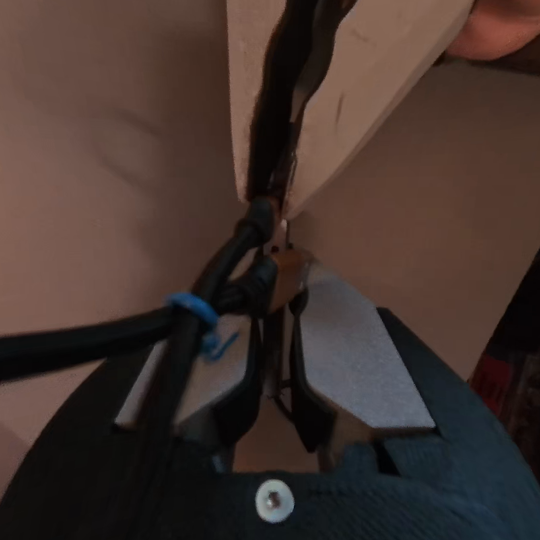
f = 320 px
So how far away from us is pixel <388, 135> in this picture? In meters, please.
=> 0.192 m
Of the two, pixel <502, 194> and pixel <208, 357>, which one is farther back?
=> Pixel <502, 194>
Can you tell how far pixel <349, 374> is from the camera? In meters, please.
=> 0.074 m
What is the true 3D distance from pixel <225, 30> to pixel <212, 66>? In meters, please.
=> 0.025 m
